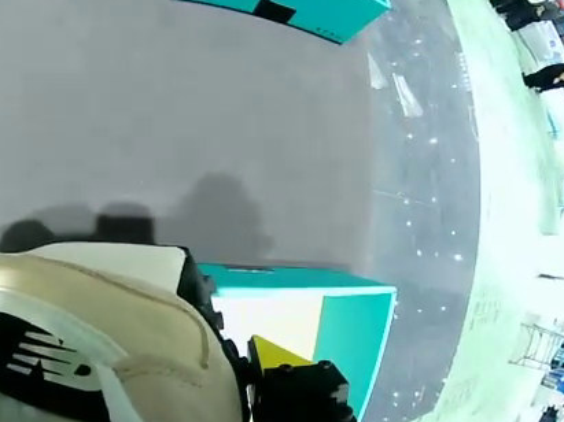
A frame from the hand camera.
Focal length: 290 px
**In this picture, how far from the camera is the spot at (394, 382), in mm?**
533

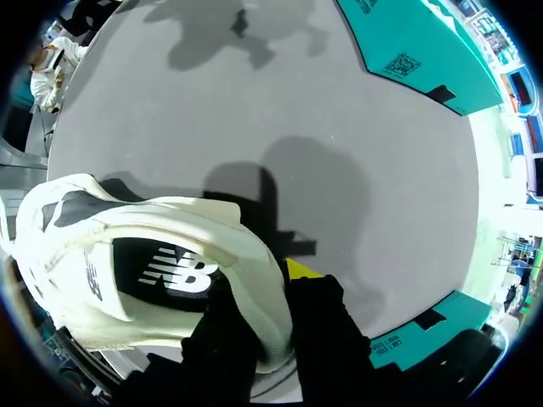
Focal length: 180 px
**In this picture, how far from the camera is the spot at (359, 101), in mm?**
176

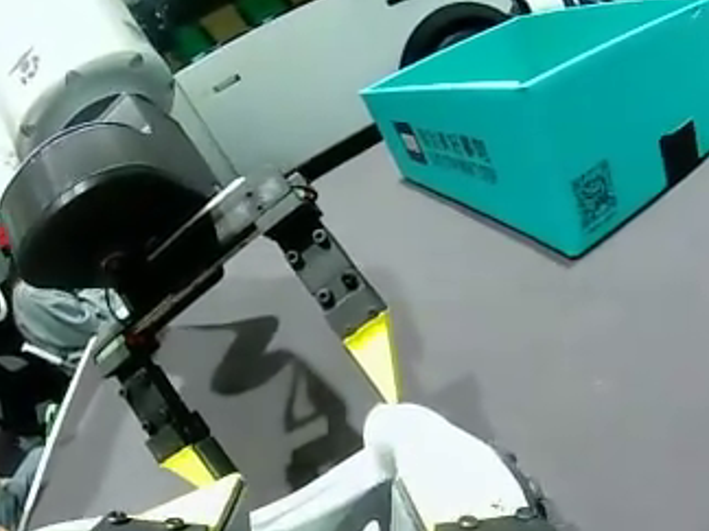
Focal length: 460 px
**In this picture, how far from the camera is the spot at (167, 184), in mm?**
157

